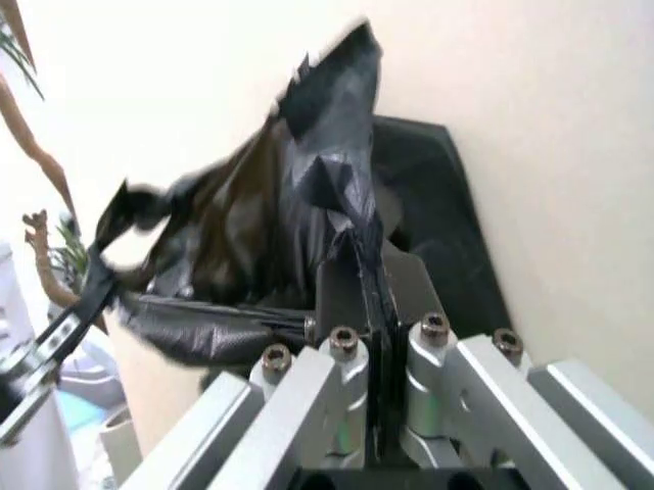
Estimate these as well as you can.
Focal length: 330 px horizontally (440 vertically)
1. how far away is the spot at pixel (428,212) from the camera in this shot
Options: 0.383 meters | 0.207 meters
0.383 meters
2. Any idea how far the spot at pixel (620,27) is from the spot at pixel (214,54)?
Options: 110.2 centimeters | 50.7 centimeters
50.7 centimeters
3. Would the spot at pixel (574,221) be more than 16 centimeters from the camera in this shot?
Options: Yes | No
Yes
